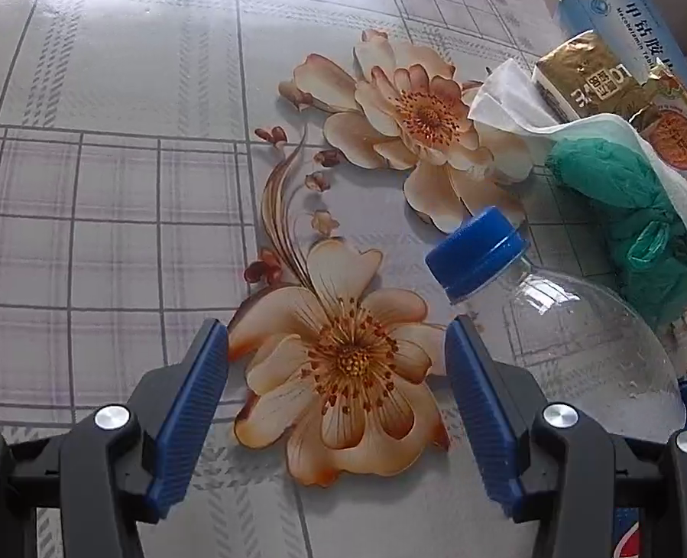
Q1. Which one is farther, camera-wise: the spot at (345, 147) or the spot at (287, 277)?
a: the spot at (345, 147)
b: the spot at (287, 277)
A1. a

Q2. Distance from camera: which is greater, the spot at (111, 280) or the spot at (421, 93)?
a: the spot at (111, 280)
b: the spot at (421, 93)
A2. b

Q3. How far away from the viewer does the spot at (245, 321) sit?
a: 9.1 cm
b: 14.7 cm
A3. b

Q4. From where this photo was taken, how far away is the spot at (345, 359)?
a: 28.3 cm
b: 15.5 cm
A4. b

